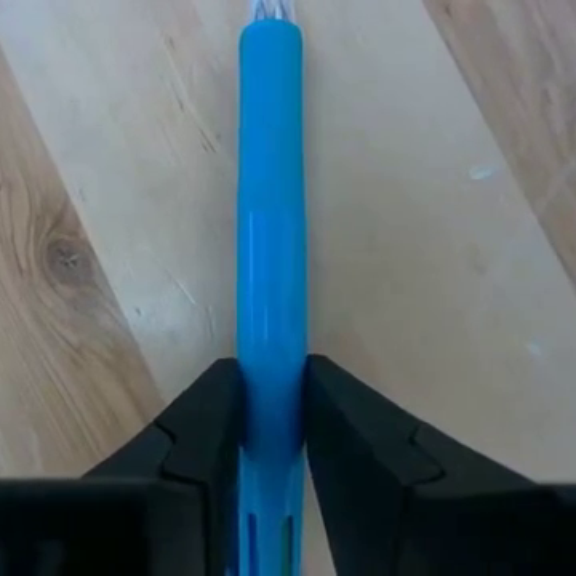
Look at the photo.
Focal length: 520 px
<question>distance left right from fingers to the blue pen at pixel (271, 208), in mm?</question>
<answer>2 millimetres left</answer>
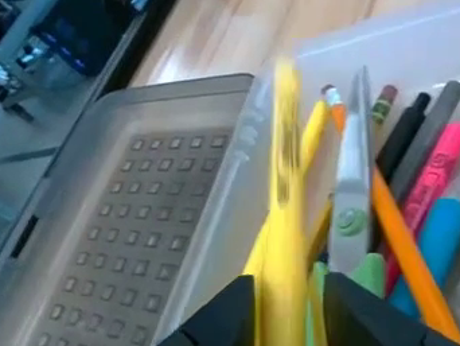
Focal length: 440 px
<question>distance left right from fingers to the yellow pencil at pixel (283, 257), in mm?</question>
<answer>2 millimetres left</answer>
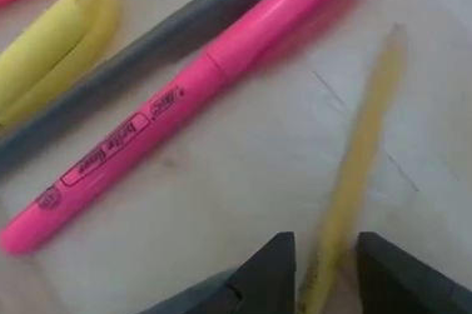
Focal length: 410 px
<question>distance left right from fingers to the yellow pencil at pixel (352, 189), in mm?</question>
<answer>7 millimetres right</answer>
